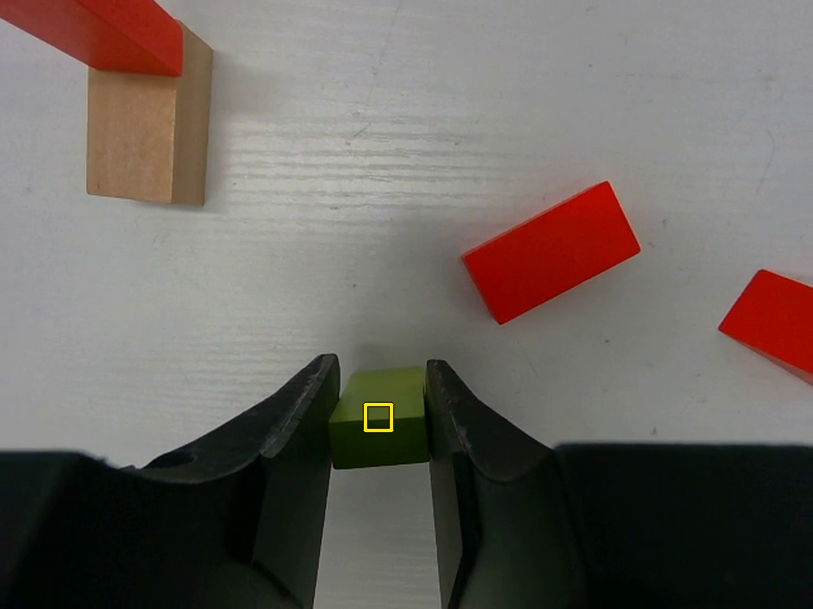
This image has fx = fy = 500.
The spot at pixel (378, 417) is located 2.6 centimetres from the end effector's fingertips.
